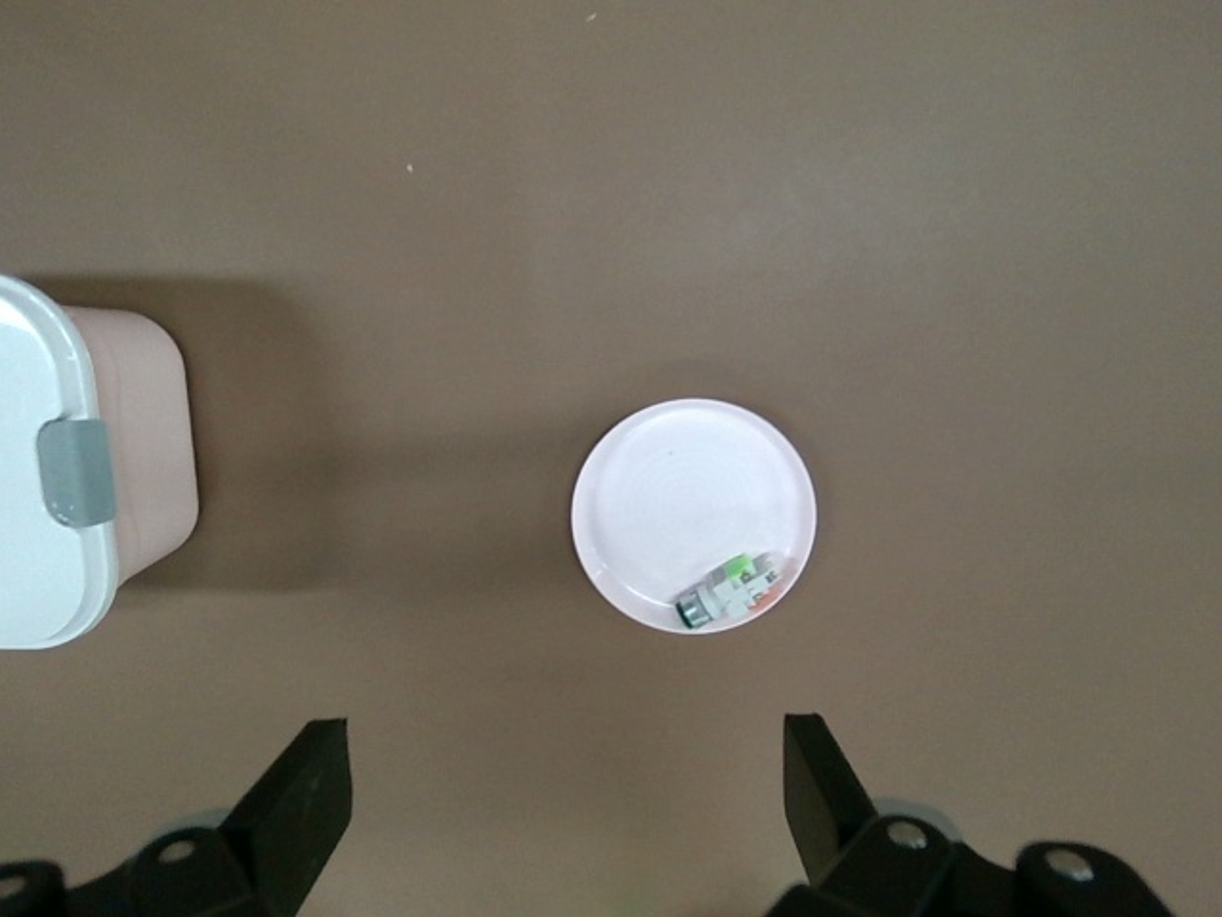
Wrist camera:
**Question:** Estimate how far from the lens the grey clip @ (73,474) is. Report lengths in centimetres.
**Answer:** Looks like 44.6cm.

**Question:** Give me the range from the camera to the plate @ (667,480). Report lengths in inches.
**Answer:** Its depth is about 22.7in.

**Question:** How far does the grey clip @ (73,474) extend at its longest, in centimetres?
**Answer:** 6.8cm or so.

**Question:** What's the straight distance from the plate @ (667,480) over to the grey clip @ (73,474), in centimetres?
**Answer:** It comes to 39.3cm.

